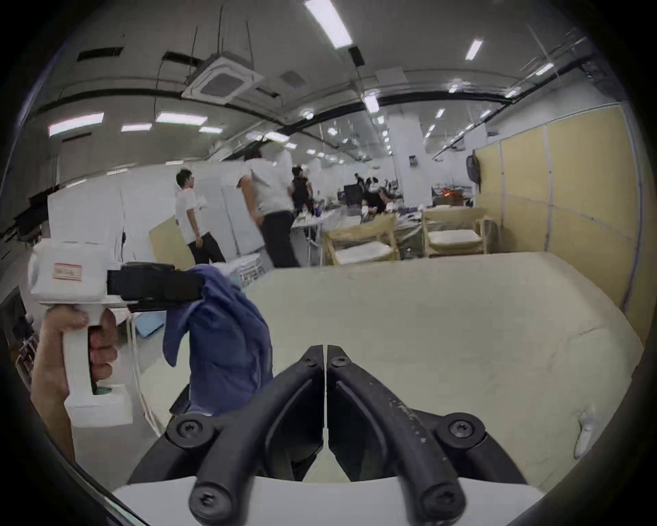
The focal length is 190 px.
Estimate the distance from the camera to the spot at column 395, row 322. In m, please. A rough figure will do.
About 0.6 metres
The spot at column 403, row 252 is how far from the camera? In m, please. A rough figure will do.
About 2.1 metres
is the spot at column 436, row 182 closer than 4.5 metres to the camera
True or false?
False
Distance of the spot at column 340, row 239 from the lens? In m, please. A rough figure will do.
About 1.3 metres
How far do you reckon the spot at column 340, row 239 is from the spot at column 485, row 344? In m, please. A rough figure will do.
About 1.0 metres
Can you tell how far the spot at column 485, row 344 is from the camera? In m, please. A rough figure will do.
About 0.4 metres
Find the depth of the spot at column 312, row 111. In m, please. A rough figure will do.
About 5.6 metres
